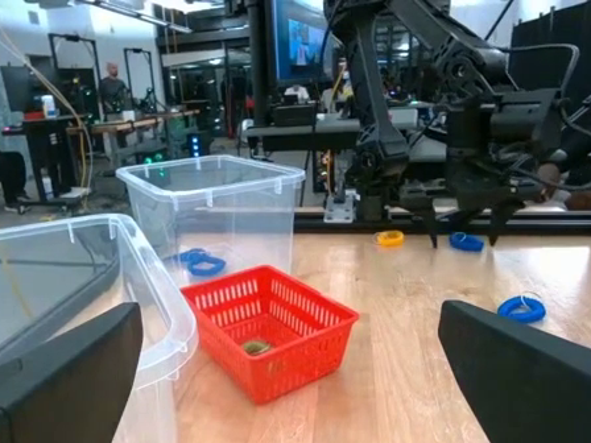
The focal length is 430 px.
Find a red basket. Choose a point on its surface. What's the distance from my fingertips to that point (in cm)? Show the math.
Where the fingertips would meet: at (287, 316), depth ≈ 11.0 cm
Red basket: at (253, 303), depth ≈ 46.1 cm
Ahead = object depth − fingertip depth = 46.1 − 11.0 = 35.1 cm
Right of the fingertips ≈ -0.3 cm
Down from the fingertips ≈ 4.7 cm
Straight-line distance = √(ahead² + right² + down²) = √(35.1² + (-0.3)² + 4.7²) = 35.4 cm
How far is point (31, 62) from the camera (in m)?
3.823
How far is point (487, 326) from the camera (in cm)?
8.8
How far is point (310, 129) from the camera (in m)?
1.005
